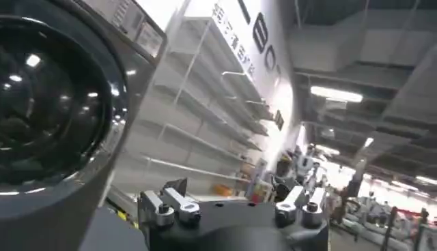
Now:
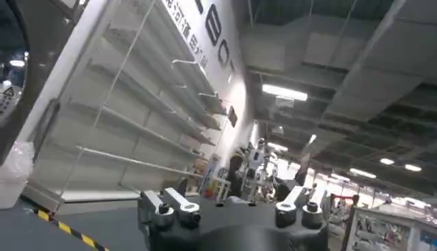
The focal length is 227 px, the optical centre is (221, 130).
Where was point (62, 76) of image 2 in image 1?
hidden
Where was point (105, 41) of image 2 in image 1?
[167, 65]
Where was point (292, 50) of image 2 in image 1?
[344, 50]
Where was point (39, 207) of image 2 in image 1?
[119, 208]
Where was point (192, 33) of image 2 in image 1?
[240, 44]
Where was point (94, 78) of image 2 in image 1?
[157, 97]
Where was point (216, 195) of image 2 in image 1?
[262, 199]
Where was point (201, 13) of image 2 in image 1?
[248, 23]
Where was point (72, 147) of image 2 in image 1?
[140, 157]
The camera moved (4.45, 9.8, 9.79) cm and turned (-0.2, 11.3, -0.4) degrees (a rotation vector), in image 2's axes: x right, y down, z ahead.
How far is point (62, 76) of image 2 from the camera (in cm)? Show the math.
Same point in image 1: hidden, so can't triangulate
Depth by eye ≈ 152.6 cm
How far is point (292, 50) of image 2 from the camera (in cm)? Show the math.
Same point in image 1: (344, 50)
Lens distortion: small
Corrected for the turn = (344, 50) rotated by (0.2, -11.3, 0.4) degrees = (292, 56)
Disparity in y = 56 - 50 = 6 px, too small to triangulate
Depth by eye ≈ 499.4 cm
